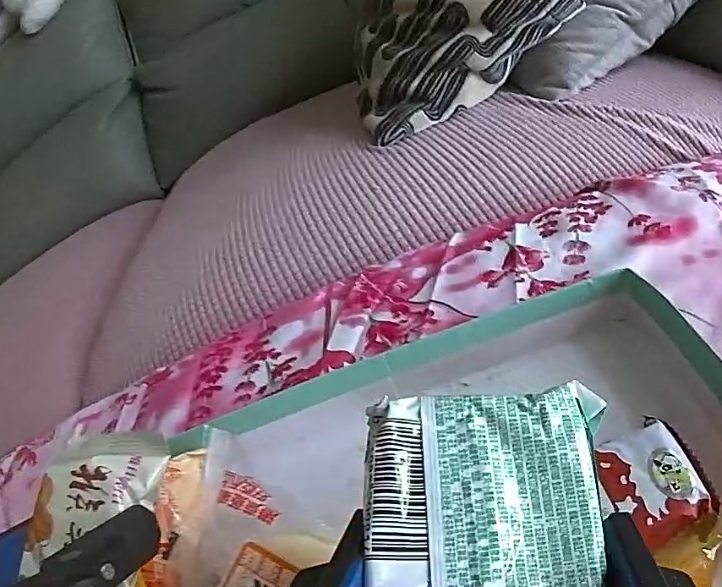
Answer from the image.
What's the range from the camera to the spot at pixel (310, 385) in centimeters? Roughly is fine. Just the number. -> 24
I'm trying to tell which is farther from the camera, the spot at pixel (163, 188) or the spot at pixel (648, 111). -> spot at pixel (163, 188)
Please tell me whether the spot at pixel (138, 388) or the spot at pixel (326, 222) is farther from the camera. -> spot at pixel (326, 222)
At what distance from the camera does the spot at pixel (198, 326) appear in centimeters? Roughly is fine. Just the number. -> 39
